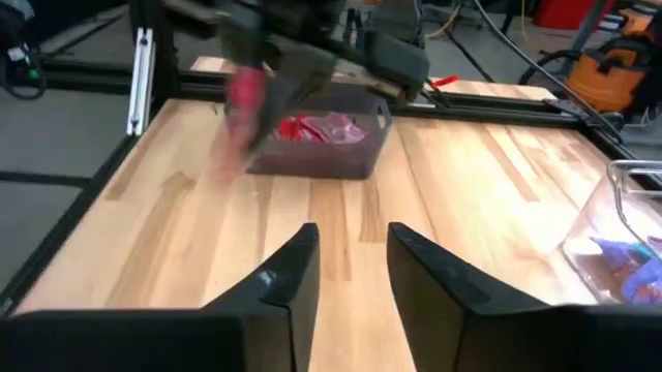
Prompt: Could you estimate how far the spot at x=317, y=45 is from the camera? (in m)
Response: Roughly 0.212 m from the viewpoint.

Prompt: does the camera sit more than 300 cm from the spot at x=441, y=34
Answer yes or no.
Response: Yes

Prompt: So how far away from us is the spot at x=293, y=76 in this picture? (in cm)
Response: It's about 20.7 cm away.

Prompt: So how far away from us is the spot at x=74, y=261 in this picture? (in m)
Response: Its depth is about 0.300 m.

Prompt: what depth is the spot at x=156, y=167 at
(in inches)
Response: 16.1 in, roughly.

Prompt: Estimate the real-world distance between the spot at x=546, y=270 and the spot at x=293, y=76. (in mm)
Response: Estimated: 332 mm.

